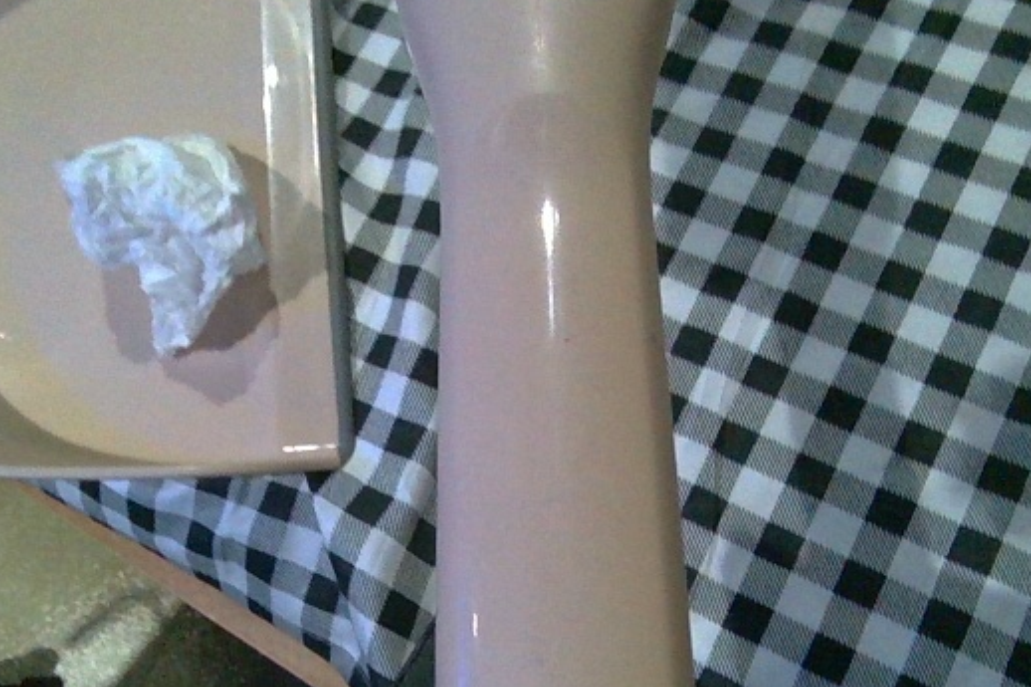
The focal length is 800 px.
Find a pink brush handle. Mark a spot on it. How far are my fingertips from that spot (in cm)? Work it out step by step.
Where the fingertips would meet: pixel (528, 635), depth ≈ 10.0 cm
Pink brush handle: pixel (556, 468), depth ≈ 7.5 cm
Ahead = object depth - fingertip depth = 7.5 - 10.0 = -2.5 cm
Right of the fingertips ≈ 0.1 cm
Down from the fingertips ≈ -2.1 cm
Straight-line distance = √(ahead² + right² + down²) = √((-2.5)² + 0.1² + (-2.1)²) = 3.3 cm
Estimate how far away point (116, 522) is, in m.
0.24
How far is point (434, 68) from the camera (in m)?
0.09
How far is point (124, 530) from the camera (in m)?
0.24
